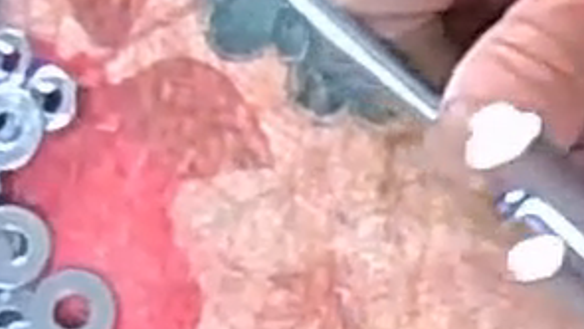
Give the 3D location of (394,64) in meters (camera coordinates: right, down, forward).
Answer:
(0.019, -0.018, 0.271)

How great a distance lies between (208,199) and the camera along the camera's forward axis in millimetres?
329

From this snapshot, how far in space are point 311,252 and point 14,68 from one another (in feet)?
0.272

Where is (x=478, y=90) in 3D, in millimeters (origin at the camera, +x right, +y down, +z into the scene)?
(32, -13, 257)

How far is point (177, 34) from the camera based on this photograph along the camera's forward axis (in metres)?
0.338

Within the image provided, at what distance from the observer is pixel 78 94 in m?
0.342

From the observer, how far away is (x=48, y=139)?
13.46 inches

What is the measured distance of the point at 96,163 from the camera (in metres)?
0.339

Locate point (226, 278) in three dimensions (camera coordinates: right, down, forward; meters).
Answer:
(-0.014, 0.025, 0.325)

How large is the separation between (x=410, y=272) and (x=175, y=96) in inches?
2.69

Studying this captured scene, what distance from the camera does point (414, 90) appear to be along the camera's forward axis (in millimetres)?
270

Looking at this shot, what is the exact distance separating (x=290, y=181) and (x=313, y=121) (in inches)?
0.55

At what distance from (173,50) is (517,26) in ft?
0.352

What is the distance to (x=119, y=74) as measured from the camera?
1.121 ft

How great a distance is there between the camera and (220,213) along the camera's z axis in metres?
0.328

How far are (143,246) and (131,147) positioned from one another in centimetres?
2.3

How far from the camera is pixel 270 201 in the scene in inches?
12.81

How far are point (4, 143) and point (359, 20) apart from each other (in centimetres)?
10.2
